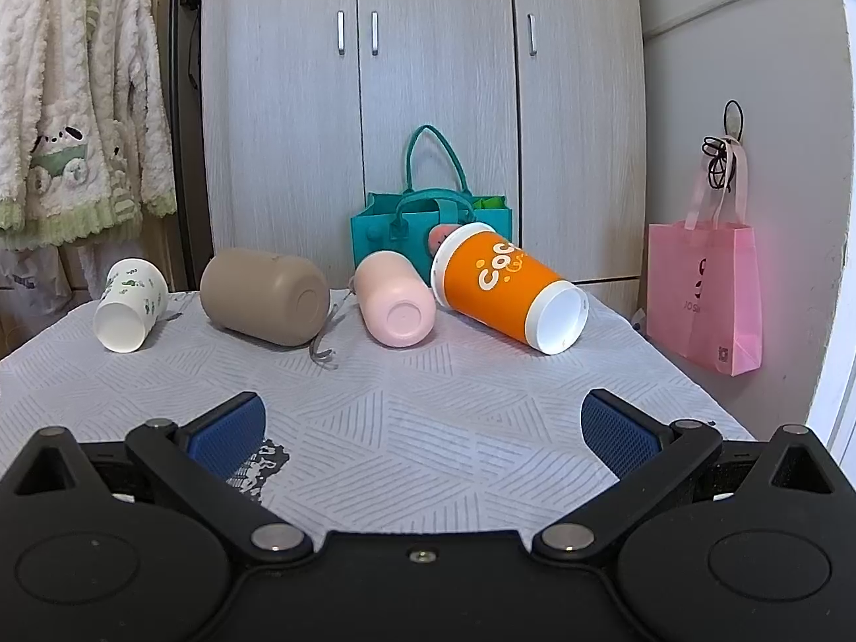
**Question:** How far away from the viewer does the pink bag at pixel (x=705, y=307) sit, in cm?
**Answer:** 80.0 centimeters

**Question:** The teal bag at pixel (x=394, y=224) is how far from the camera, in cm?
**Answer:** 86.2 centimeters

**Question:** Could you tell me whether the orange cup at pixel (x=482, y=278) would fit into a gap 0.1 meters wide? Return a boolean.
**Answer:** true

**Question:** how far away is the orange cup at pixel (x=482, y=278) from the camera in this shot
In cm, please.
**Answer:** 40.8 centimeters

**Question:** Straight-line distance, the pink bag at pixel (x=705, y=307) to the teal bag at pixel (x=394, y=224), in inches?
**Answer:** 23.5 inches

